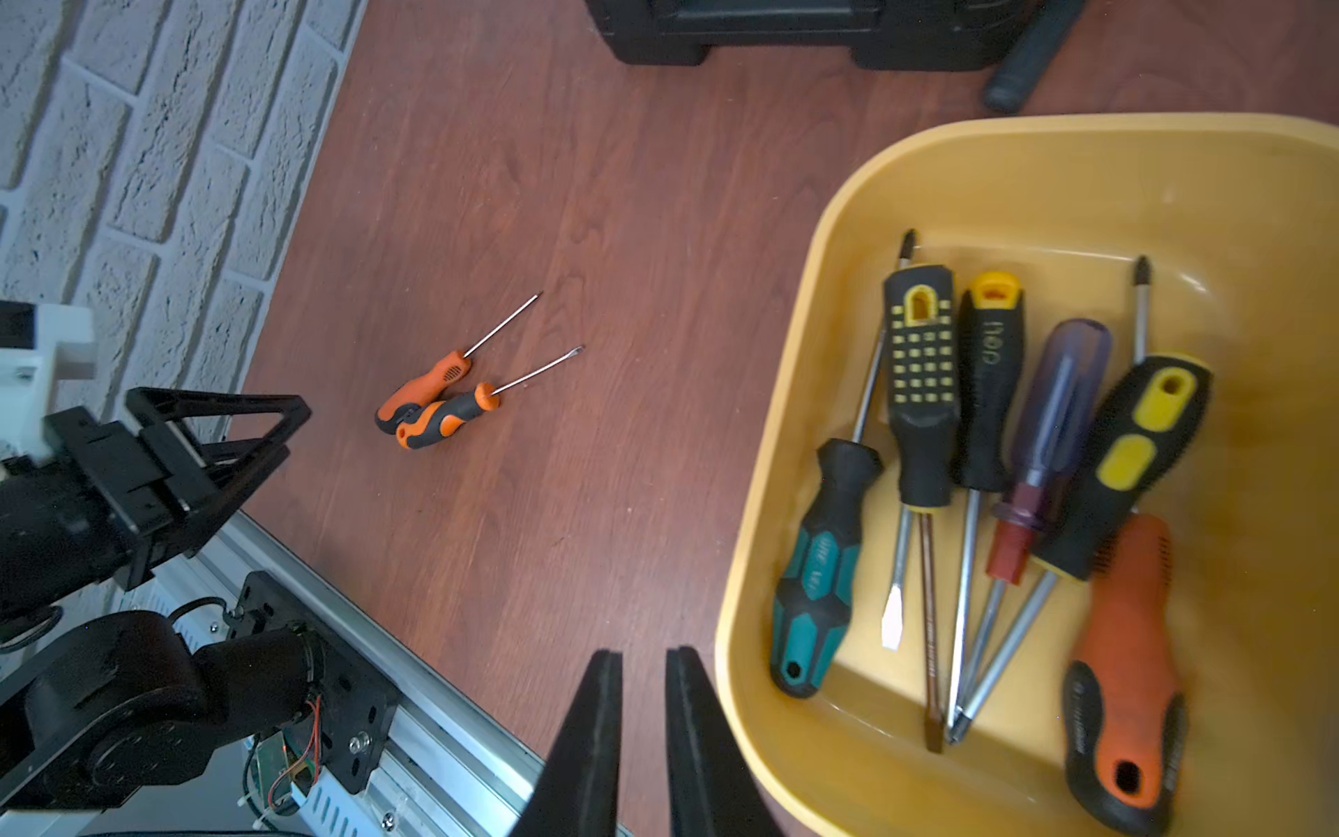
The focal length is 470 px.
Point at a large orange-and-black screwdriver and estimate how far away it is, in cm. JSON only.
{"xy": [1127, 722], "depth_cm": 15.6}
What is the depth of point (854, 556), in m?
0.20
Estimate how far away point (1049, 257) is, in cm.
20.8
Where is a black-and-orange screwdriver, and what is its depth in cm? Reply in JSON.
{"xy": [429, 385], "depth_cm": 34.6}
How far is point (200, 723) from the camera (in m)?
0.28
